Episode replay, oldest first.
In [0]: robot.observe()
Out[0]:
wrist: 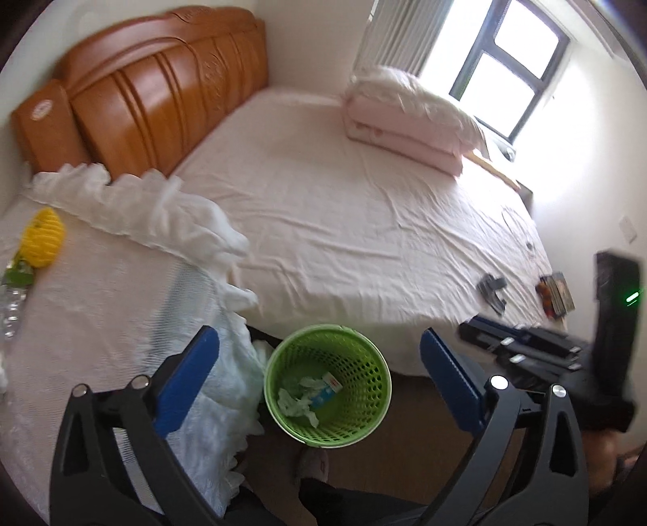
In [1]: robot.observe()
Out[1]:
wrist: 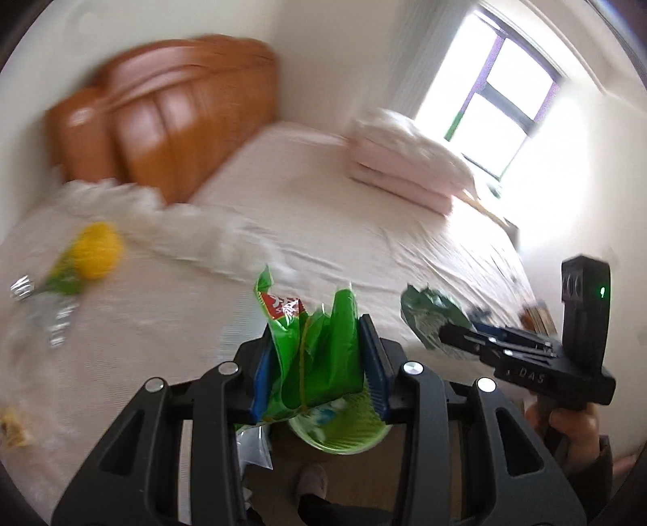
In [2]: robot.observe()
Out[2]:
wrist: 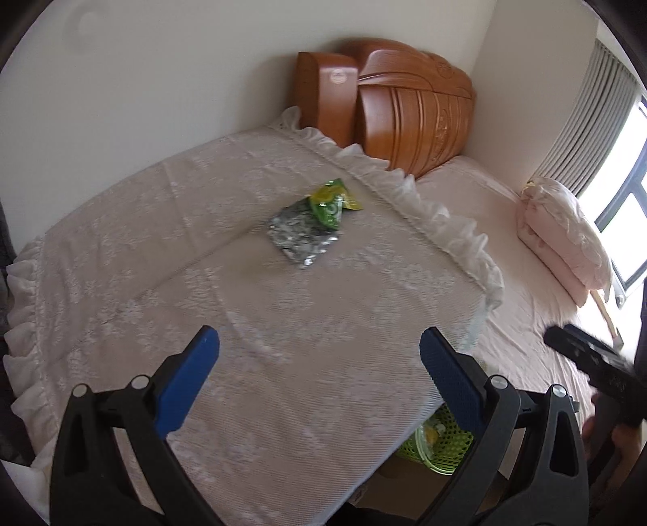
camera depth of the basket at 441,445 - 56.4 centimeters
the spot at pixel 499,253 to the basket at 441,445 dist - 80.7 centimeters
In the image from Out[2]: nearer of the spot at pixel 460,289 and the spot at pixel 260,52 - the spot at pixel 460,289
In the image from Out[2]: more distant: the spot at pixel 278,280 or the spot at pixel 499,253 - the spot at pixel 499,253
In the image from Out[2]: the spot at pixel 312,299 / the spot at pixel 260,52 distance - 50.9 centimeters
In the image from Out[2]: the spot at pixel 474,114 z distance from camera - 126.0 centimeters
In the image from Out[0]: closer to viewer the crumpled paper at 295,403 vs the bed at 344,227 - the crumpled paper
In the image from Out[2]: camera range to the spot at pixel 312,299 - 27.4 centimeters
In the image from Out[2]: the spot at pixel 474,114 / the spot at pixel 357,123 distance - 137.8 centimeters
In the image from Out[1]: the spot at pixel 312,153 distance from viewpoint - 129.1 centimeters
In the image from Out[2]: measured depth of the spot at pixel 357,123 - 57.2 centimeters
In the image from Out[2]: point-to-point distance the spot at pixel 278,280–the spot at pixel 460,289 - 25.1 centimeters
